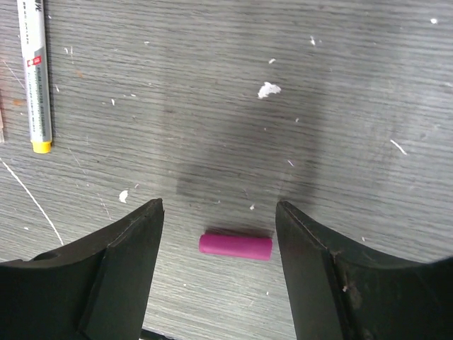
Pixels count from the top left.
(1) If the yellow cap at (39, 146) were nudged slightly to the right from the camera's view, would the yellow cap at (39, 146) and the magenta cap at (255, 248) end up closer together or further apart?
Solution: Closer together
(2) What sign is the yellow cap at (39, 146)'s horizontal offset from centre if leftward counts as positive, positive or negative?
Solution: Positive
